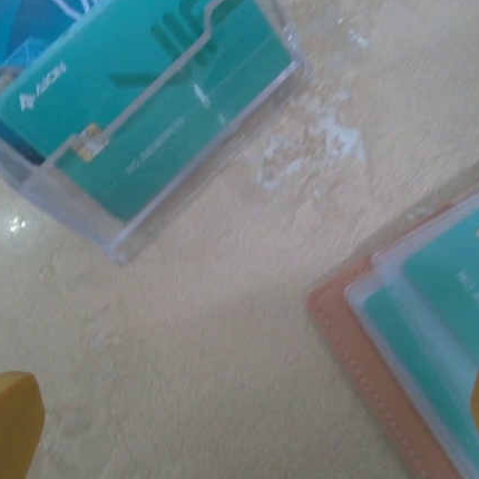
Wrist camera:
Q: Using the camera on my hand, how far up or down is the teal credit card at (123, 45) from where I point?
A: A correction of 63 millimetres up.
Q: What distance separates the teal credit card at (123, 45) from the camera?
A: The camera is 139 millimetres from the teal credit card at (123, 45).
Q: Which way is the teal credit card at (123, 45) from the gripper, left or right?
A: For the teal credit card at (123, 45), it's left.
